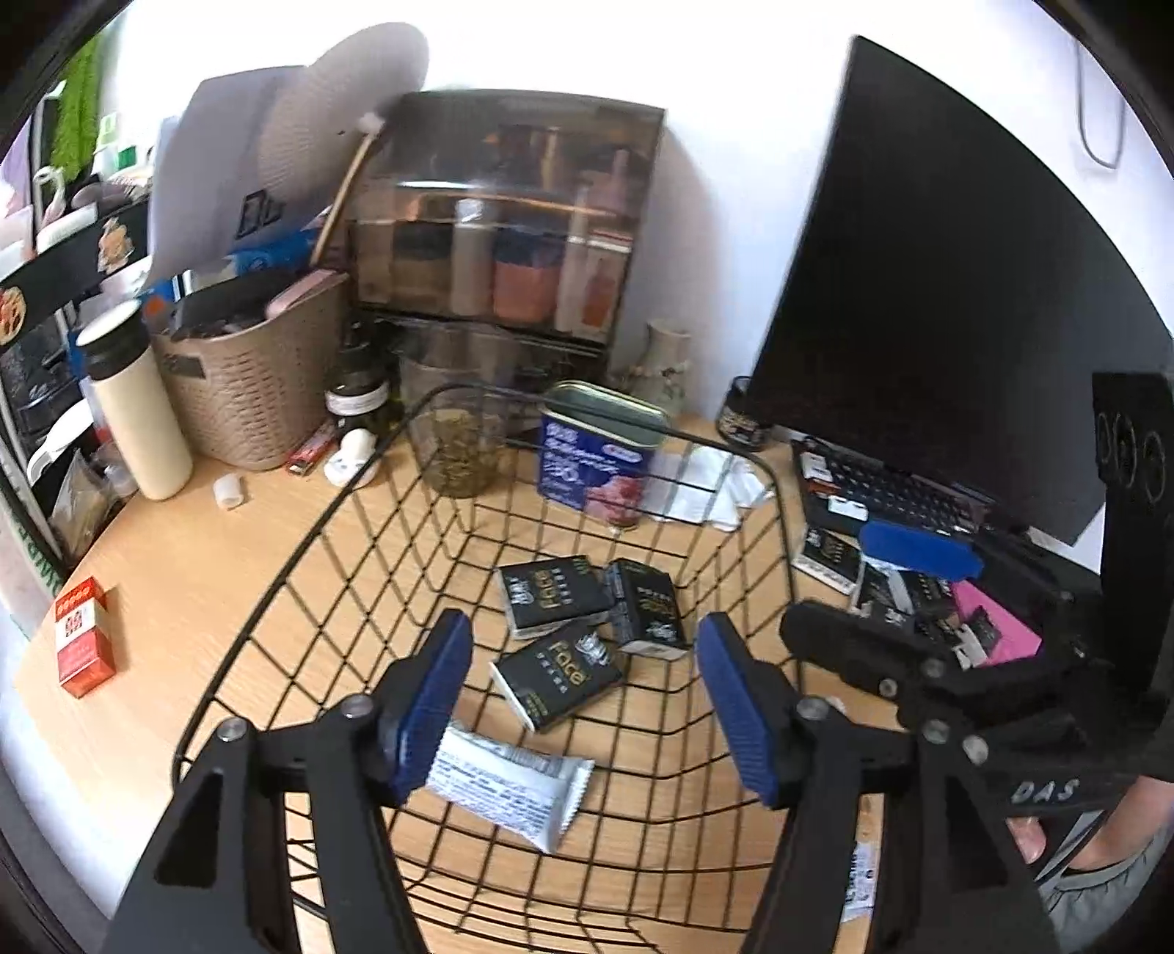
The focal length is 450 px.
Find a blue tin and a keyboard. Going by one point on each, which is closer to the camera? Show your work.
Blue tin: at (593, 461), depth ≈ 31.1 cm
Keyboard: at (845, 488), depth ≈ 40.2 cm
Compare the depths: 31.1 < 40.2
Answer: blue tin
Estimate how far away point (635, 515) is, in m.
0.33
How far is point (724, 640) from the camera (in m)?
0.10
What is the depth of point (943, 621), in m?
0.29
